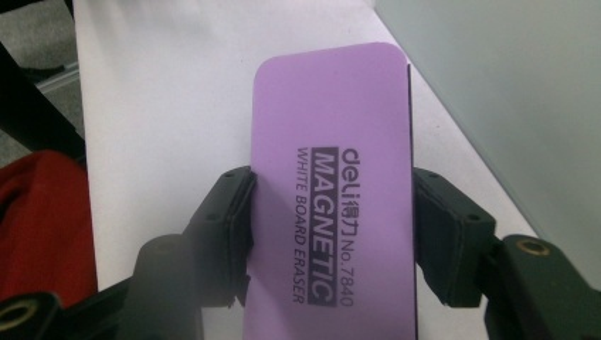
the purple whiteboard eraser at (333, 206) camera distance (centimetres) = 7.9
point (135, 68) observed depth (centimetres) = 20.5
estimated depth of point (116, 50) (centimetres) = 21.4
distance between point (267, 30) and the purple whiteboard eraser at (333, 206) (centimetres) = 16.4
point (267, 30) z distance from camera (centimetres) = 20.4
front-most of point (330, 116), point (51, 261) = point (330, 116)
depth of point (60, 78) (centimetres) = 119.1
